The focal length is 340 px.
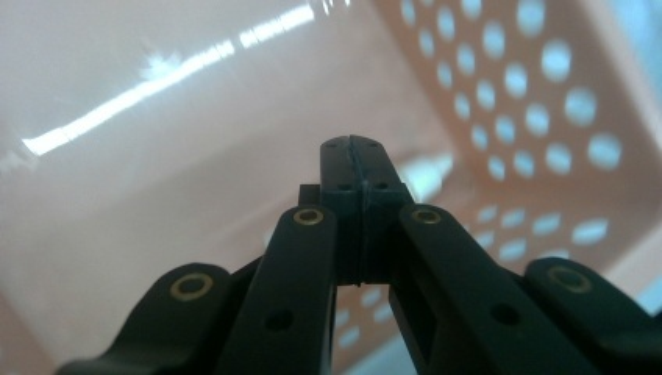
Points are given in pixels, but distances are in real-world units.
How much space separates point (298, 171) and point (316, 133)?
0.02 m

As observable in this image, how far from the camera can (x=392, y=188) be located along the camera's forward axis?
8.8 cm

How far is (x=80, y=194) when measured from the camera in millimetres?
136

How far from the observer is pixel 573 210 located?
10.7cm

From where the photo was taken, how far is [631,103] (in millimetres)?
86

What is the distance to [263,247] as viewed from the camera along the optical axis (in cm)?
15.1

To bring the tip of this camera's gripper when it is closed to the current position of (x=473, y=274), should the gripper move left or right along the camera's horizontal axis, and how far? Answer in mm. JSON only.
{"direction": "right", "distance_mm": 21}

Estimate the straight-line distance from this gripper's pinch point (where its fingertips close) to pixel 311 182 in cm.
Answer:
4.8

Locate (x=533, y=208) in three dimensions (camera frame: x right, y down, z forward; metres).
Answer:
(0.073, 0.007, 0.122)

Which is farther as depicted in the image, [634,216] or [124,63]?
[124,63]

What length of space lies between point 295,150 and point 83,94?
0.293 feet

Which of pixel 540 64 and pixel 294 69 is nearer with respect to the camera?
pixel 540 64

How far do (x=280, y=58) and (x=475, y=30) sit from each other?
80mm

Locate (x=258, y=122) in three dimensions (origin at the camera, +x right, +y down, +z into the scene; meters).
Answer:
(-0.032, -0.029, 0.149)

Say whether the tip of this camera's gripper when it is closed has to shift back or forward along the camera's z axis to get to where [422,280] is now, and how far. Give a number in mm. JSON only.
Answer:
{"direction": "back", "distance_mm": 41}

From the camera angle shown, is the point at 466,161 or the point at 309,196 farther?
the point at 466,161

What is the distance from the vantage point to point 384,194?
86 millimetres

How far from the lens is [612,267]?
0.08 meters

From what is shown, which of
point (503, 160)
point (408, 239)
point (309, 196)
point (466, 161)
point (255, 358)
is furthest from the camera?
point (466, 161)

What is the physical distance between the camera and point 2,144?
132 mm

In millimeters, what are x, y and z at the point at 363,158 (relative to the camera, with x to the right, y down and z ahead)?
(10, -9, 104)

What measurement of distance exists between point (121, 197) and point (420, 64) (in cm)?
14.0

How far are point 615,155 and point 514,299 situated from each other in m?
0.07

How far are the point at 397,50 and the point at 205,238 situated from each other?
121mm

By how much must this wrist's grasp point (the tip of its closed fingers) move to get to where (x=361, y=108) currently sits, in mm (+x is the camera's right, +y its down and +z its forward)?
(9, -32, 49)

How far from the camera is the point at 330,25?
0.15 metres

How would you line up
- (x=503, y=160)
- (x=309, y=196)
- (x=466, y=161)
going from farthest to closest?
(x=466, y=161), (x=503, y=160), (x=309, y=196)
